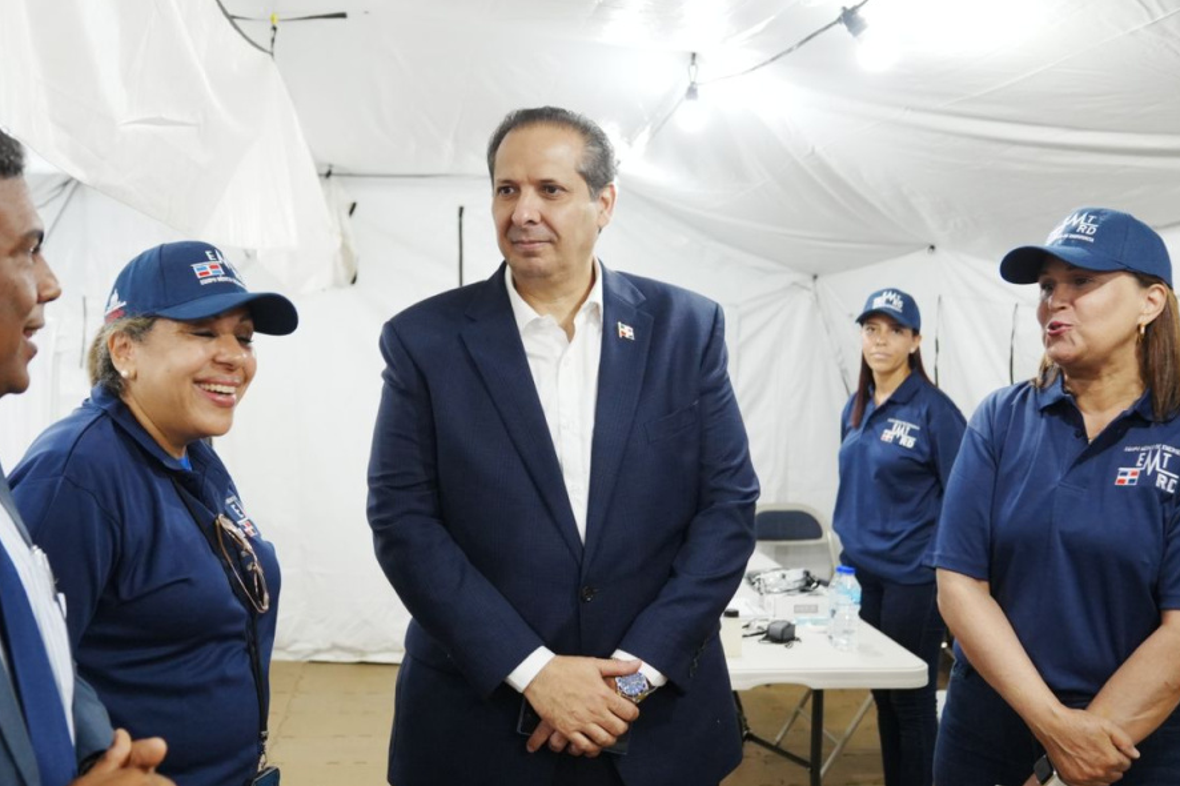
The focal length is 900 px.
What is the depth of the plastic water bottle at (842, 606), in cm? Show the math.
Edge pixels: (846, 565), (843, 648)
Real span ~ 27.9 cm
Apparent span = sqrt((846 - 843)**2 + (648 - 565)**2) = 83 px
Distance from the camera = focal length * real span / apparent span = 900 * 27.9 / 83 = 302.5 cm
